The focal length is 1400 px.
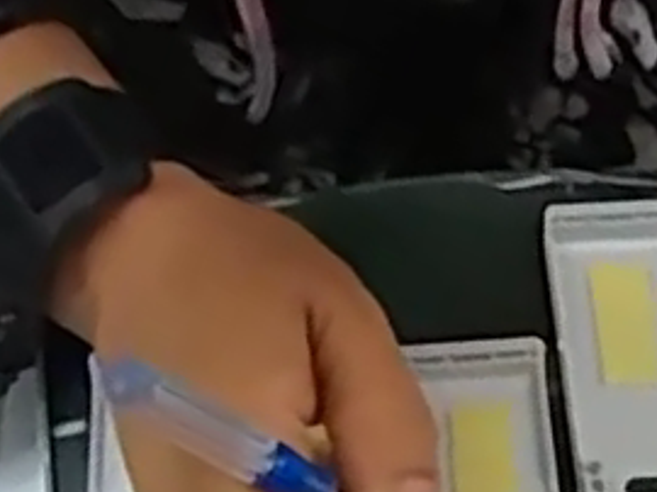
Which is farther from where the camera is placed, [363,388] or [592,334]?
[592,334]

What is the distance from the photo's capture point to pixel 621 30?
58.3 centimetres

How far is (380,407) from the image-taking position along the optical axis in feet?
0.948

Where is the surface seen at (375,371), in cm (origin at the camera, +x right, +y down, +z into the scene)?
(1.0, 2.6, 29.2)

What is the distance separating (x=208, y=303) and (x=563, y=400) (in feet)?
0.356

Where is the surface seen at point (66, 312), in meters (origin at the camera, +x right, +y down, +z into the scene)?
(-0.063, 0.016, 0.339)

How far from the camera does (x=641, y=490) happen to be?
344 millimetres

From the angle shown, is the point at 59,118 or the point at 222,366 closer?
the point at 222,366

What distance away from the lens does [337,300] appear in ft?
0.981

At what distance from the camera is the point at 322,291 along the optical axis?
11.80 inches

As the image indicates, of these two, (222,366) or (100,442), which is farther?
(100,442)

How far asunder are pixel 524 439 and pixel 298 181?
1.115 ft

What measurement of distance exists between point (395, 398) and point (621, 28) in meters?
0.335

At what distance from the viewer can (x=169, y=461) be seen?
28.2cm

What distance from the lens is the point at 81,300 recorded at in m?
0.334

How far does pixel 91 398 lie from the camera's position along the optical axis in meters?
0.363

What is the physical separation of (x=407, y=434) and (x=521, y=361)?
0.081 m

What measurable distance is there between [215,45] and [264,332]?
318 mm

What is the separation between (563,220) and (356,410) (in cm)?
11.2

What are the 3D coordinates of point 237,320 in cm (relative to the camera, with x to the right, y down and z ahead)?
(-1.9, 1.5, 29.0)

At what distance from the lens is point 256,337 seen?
0.288 metres
